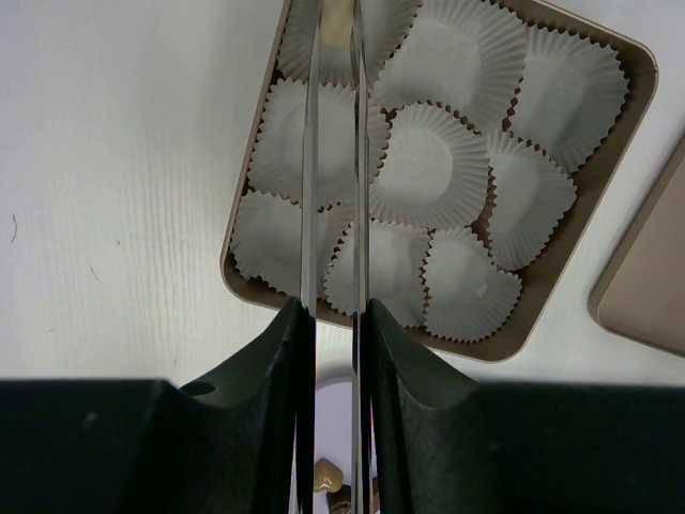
[INFO] farther from lens, the white paper cup seen at (435,170) or pixel (126,425): The white paper cup seen at (435,170).
[INFO] deeper object, pixel (91,30) vs pixel (609,191): Pixel (609,191).
[INFO] dist pixel (609,191) to the white paper cup seen at (435,170): 12.6 cm.
[INFO] distance camera to pixel (65,133): 24.6 cm.
[INFO] pixel (354,245) camera distance: 24.5 cm.
